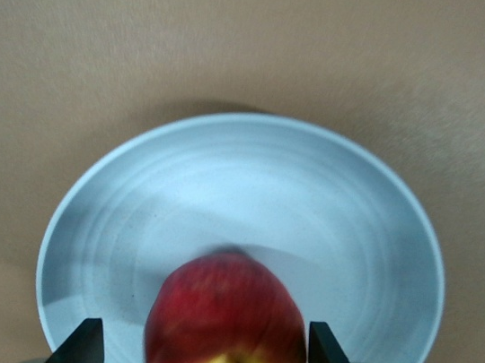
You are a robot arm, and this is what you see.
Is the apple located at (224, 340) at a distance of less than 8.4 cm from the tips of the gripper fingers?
yes
